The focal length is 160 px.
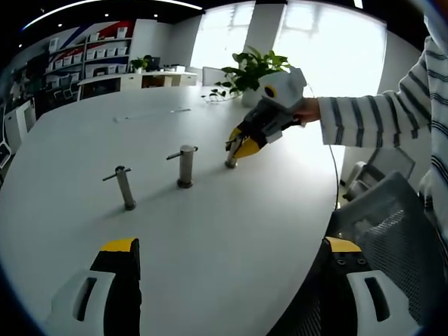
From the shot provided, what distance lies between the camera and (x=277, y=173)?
336mm

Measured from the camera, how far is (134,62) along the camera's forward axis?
221.7 centimetres

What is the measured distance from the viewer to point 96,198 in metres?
0.182

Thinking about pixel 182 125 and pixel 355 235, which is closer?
pixel 355 235

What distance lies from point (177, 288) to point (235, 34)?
3731 millimetres

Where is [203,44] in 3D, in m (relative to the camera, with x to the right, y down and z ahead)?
(-0.531, -3.032, 3.081)

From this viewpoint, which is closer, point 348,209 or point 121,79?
point 348,209

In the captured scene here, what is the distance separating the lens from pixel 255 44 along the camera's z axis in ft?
7.088

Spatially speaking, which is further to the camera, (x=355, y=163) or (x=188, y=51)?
(x=188, y=51)

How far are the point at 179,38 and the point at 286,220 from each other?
534.1 cm

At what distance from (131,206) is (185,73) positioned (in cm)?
323.8

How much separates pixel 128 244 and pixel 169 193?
0.149 m

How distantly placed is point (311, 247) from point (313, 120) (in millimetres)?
245

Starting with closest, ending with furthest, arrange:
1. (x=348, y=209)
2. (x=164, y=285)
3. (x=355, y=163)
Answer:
(x=164, y=285)
(x=348, y=209)
(x=355, y=163)

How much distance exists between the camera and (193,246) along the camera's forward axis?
171 mm

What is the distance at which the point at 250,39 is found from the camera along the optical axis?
217.0 centimetres

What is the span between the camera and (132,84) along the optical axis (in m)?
2.113

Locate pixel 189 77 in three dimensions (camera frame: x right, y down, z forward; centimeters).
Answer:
(-69.4, -182.0, 278.4)

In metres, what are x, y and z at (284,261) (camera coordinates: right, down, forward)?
(0.078, 0.120, 0.170)

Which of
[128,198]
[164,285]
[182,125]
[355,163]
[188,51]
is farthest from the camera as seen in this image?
[188,51]

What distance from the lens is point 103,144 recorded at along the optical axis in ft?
0.977

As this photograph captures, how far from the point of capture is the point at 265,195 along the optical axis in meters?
0.270

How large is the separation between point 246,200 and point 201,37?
438.8 centimetres
